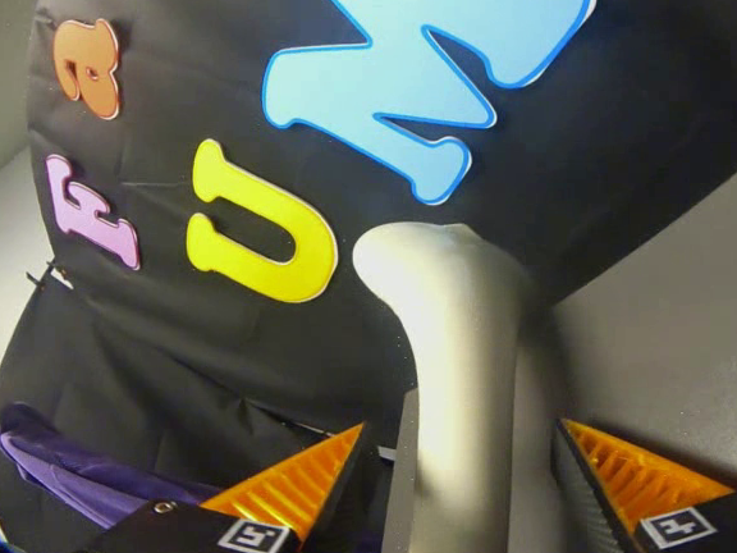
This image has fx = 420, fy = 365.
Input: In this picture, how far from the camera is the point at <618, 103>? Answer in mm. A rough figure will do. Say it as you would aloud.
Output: three hundred thirty-six millimetres
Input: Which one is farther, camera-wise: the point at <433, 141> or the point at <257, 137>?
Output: the point at <257, 137>
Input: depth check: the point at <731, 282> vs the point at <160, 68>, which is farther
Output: the point at <160, 68>
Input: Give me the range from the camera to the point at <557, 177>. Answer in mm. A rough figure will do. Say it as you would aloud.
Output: four hundred thirty-three millimetres
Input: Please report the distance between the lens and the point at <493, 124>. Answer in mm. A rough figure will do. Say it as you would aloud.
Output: four hundred twelve millimetres
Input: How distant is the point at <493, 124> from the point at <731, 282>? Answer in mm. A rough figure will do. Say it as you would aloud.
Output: three hundred sixty-four millimetres
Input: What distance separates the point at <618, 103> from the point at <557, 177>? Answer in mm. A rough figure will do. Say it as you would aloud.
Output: one hundred twenty-six millimetres
